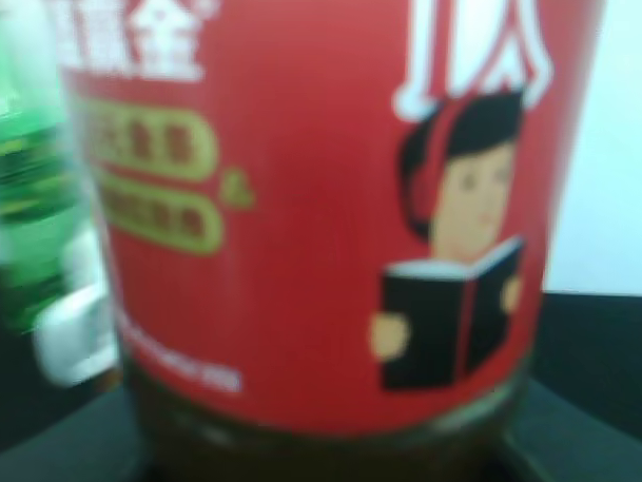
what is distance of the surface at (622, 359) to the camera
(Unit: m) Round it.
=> About 0.41m.
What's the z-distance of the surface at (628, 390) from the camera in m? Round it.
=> About 0.38m.
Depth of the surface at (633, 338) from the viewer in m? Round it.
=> About 0.43m.
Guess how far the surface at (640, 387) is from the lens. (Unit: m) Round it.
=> About 0.39m.
